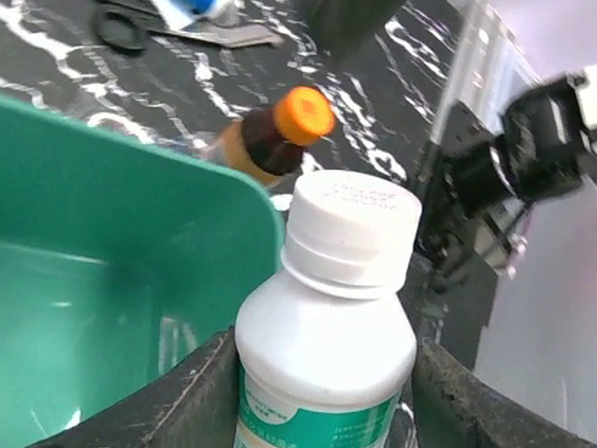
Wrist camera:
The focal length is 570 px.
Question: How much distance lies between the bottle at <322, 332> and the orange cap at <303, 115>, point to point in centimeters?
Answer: 21.0 centimeters.

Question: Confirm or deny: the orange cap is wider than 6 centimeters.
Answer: No.

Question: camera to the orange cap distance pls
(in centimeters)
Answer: 30.4 centimeters.

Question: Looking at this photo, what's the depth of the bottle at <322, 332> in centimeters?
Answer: 11.9 centimeters.

